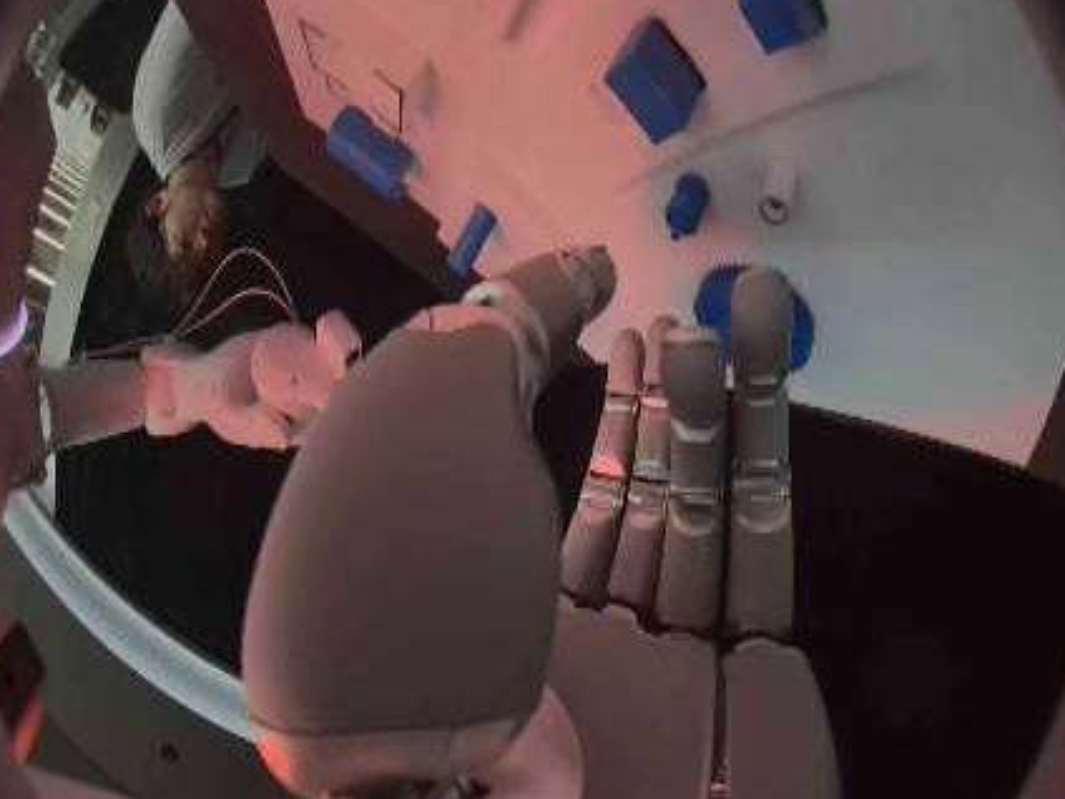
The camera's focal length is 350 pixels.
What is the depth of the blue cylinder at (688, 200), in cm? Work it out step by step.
Actual size ≈ 2.2 cm
Opposite edges: (674, 238), (697, 177)
Apparent size = √((697 - 674)² + (238 - 177)²) = 65 px
Distance = focal length · actual size / apparent size = 350 · 2.2 / 65 = 11.8 cm
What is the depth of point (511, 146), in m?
0.154
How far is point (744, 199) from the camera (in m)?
0.105
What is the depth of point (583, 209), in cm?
16.8
